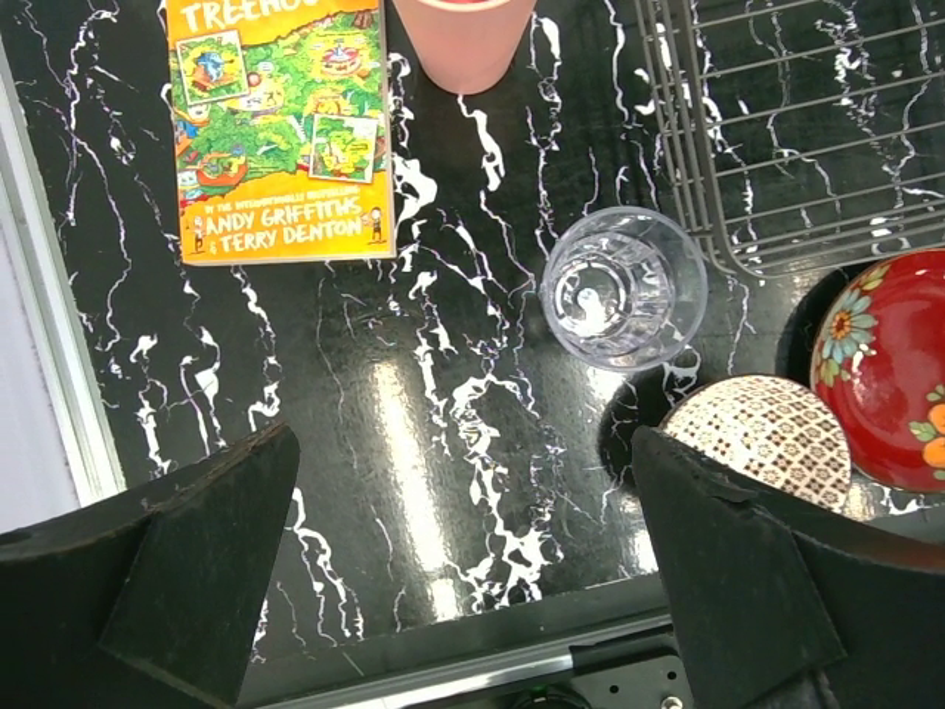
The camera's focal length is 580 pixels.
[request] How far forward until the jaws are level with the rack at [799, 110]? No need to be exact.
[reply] 29 cm
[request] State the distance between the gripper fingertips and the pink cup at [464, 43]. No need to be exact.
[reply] 22 cm
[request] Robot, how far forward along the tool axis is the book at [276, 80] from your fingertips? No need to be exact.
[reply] 27 cm
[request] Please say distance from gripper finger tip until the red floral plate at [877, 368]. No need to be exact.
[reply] 35 cm
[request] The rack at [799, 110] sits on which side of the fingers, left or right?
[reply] right
